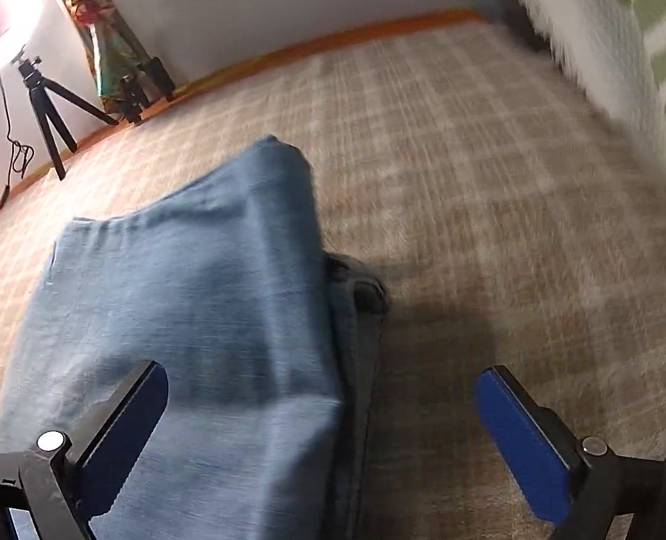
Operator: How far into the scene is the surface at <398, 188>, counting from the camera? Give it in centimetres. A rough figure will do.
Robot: Close to 23 centimetres.
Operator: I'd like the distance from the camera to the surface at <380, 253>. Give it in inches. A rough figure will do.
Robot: Looks like 8 inches.
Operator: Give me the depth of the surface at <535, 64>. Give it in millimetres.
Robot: 273 millimetres from the camera.
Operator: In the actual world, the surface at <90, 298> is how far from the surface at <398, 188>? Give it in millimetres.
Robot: About 210 millimetres.
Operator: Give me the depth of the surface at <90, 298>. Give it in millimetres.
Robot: It's 199 millimetres away.
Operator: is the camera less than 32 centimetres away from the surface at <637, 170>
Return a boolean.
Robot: true
